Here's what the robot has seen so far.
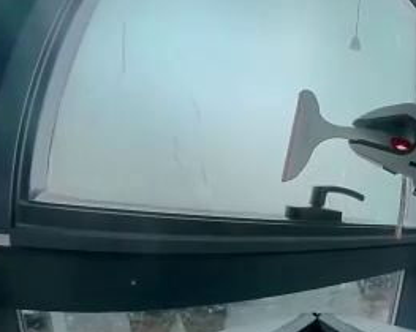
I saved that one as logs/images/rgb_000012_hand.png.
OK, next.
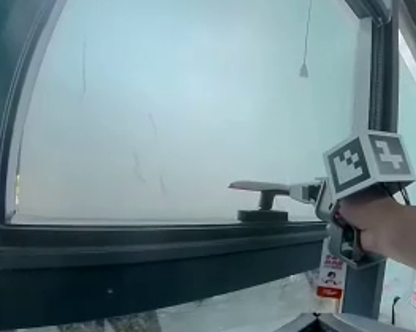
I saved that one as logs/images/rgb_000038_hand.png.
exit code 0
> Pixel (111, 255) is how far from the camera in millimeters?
272 mm
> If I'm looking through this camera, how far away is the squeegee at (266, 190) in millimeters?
455 mm
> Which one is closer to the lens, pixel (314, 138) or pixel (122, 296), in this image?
pixel (122, 296)
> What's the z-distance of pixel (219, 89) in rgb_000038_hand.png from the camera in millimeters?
436 mm
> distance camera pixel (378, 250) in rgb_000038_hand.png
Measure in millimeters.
210 mm
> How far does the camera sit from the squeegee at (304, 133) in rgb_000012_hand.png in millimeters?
325 mm
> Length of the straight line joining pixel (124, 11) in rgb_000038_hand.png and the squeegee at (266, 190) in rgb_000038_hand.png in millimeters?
384 mm
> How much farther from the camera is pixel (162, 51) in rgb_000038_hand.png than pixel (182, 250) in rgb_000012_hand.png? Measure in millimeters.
126 mm
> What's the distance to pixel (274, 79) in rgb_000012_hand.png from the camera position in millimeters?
383 mm
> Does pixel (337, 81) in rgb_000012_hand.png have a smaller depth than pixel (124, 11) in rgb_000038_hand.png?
no
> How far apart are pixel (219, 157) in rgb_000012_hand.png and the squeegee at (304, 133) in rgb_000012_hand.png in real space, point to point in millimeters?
128 mm
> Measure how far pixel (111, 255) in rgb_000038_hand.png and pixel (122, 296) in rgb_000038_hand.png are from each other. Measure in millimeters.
55 mm
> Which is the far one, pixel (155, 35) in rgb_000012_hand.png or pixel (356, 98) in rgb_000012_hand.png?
pixel (356, 98) in rgb_000012_hand.png
